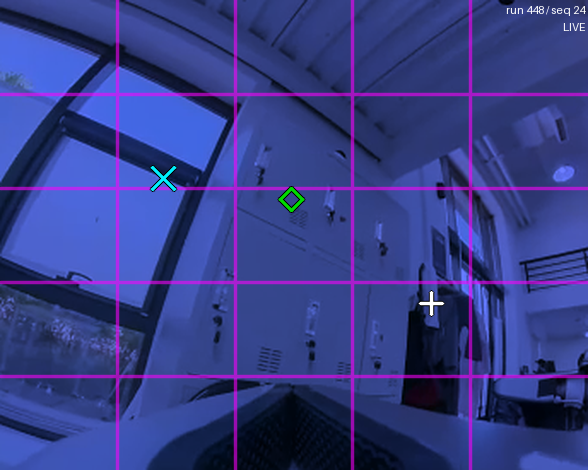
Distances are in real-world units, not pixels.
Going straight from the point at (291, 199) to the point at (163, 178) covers 0.91 meters.
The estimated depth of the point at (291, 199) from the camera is 0.83 meters.
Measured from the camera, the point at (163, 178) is 1.35 meters away.
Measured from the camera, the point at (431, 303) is 1.60 meters away.
